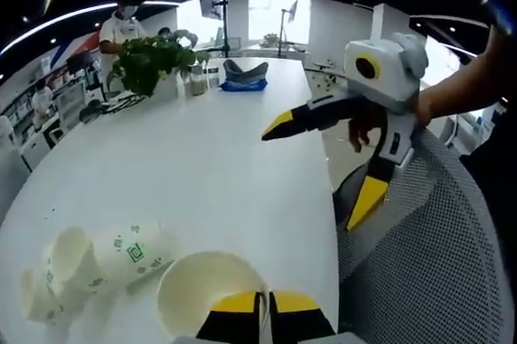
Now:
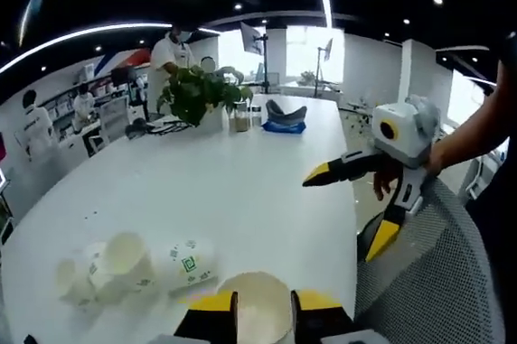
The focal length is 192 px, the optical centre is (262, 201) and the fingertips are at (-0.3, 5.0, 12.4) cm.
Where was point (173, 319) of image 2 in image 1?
[136, 318]
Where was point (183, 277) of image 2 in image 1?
[133, 269]
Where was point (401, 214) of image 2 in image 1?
[389, 169]
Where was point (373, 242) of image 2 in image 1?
[357, 203]
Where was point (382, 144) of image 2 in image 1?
[359, 85]
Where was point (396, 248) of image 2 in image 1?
[382, 209]
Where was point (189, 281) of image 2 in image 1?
[140, 272]
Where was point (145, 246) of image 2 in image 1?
[87, 240]
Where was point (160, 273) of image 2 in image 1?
[107, 268]
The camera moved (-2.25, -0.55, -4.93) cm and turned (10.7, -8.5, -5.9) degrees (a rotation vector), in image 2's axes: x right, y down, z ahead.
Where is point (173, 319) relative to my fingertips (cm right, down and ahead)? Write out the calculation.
Match in image 1: (136, 318)
Lens distortion: too large to triangulate
Estimated depth ~ 20.6 cm
Right of the camera ~ -12.1 cm
Down from the camera ~ 16.1 cm
Offset = (right, down, depth) - fingertips = (-12.1, 16.1, 20.6) - (-0.3, 5.0, 12.4) = (-11.8, 11.1, 8.2) cm
Is that point where the fingertips would close? no
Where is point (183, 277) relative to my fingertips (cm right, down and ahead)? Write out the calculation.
Match in image 1: (133, 269)
Lens distortion: too large to triangulate
Estimated depth ~ 21.4 cm
Right of the camera ~ -10.0 cm
Down from the camera ~ 9.6 cm
Offset = (right, down, depth) - fingertips = (-10.0, 9.6, 21.4) - (-0.3, 5.0, 12.4) = (-9.7, 4.6, 9.0) cm
Is that point where the fingertips would close? no
